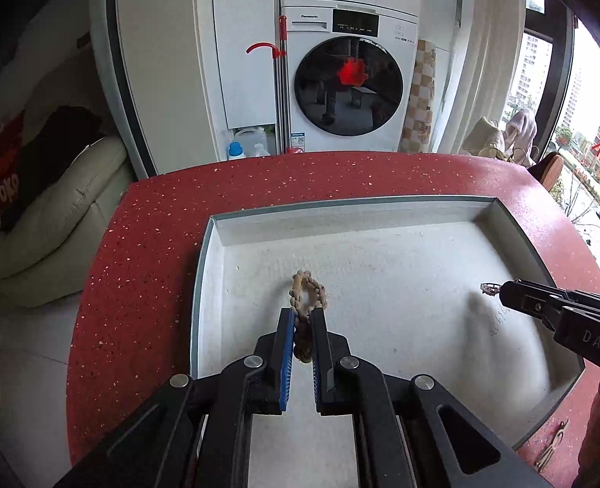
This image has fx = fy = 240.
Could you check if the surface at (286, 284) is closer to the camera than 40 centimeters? Yes
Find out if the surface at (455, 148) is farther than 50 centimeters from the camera Yes
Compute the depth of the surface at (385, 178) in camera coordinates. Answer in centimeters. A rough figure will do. 27 centimeters
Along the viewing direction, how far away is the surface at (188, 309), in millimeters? 164 millimeters
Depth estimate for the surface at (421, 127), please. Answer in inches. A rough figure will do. 42 inches
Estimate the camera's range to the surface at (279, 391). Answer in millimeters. 65 millimeters
